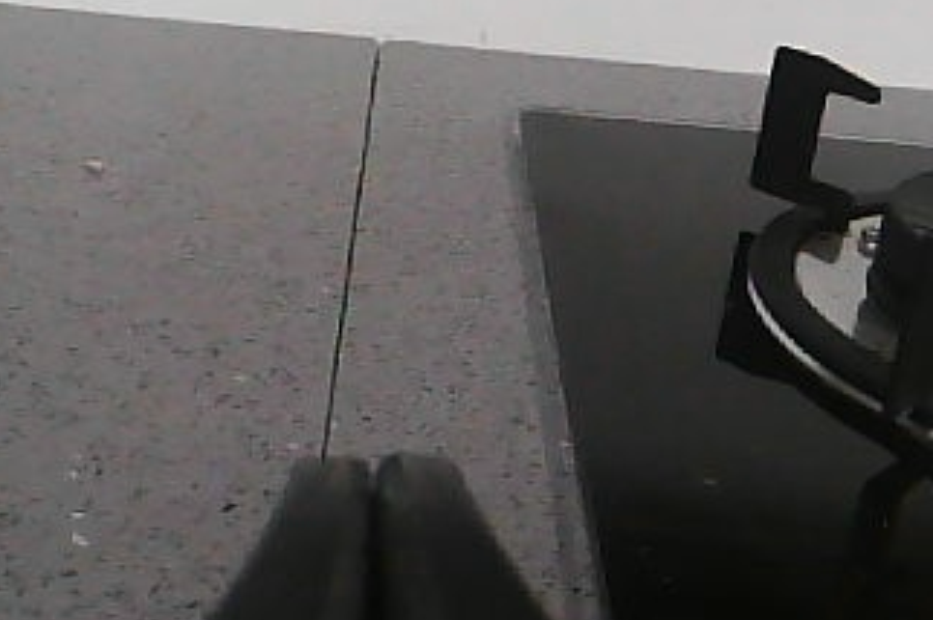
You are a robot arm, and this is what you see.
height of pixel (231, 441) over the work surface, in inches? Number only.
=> 0
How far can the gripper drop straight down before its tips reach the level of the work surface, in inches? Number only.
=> 4
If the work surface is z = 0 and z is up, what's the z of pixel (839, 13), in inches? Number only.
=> 1
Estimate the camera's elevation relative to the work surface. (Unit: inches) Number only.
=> 7
